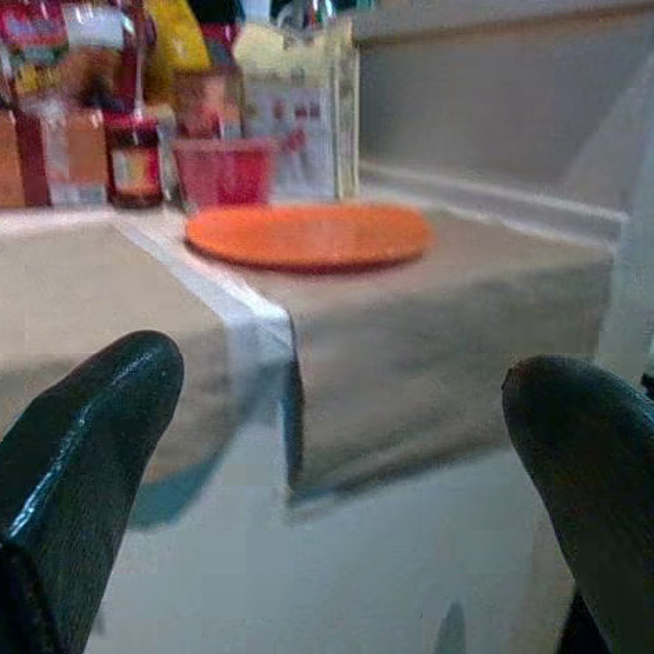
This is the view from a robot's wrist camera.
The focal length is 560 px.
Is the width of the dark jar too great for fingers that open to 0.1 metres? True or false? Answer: false
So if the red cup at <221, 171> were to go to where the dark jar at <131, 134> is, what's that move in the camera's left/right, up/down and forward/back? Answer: left 0.104 metres, up 0.048 metres, forward 0.017 metres
